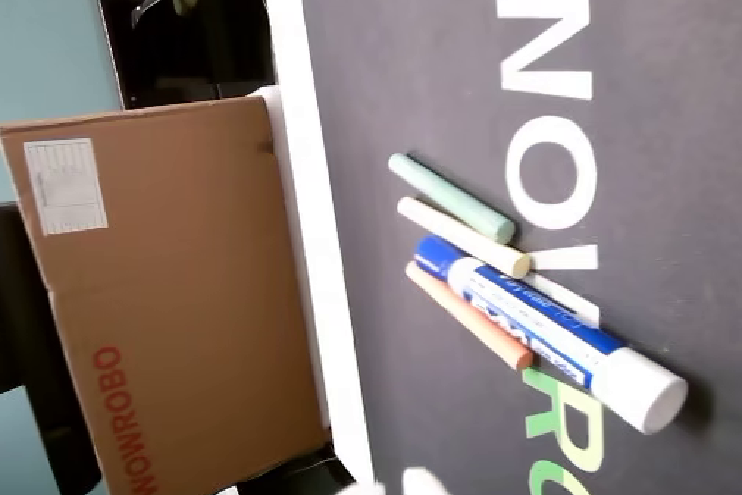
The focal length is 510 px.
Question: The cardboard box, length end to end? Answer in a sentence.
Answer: In the real world, the longest dimension of the cardboard box is about 15.3 in.

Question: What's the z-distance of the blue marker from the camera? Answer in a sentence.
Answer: The distance from the camera to the blue marker is 6.5 in.

